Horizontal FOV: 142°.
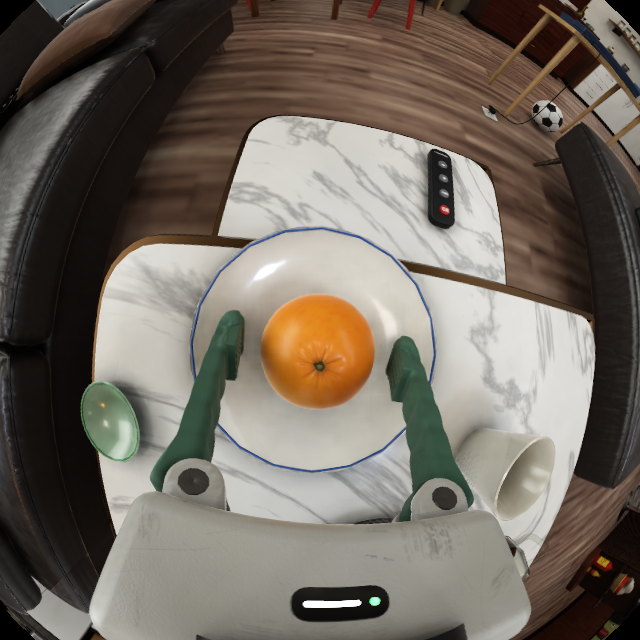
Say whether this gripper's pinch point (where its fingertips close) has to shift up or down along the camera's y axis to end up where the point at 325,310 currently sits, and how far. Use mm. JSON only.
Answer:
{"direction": "up", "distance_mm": 23}

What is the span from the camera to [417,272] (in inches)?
9.14

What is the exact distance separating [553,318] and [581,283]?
3.586ft

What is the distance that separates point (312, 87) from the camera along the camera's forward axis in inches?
28.50

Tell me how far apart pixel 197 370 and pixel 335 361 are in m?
0.12

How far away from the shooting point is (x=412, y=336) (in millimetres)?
205

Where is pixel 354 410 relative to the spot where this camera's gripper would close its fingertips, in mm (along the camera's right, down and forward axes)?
(30, 58, 28)

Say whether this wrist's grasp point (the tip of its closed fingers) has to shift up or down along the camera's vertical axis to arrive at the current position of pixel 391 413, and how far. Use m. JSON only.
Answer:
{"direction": "down", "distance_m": 0.060}

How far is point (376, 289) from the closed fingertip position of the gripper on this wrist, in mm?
73

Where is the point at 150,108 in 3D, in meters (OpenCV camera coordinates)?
(-0.497, -0.620, 0.455)

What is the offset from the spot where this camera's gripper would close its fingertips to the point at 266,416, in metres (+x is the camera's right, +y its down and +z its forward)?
(-0.042, 0.060, 0.019)

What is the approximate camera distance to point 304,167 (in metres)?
0.36

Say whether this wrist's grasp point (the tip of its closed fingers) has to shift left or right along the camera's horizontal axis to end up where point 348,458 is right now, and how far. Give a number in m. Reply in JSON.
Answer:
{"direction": "right", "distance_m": 0.024}

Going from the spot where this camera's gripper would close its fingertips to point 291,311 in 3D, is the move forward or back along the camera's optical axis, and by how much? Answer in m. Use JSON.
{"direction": "back", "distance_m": 0.029}

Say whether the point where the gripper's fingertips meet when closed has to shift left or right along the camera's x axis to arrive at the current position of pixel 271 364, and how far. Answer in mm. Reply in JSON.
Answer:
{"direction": "left", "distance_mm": 26}

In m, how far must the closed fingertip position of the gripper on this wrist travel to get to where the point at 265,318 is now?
0.06

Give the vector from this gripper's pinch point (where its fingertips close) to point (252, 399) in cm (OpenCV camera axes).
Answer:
(-5.3, 4.6, 2.0)

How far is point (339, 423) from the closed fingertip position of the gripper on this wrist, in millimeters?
74

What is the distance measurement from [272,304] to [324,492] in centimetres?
17.5

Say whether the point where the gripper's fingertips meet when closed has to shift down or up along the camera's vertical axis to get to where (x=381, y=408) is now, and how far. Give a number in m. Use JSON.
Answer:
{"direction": "down", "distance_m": 0.056}
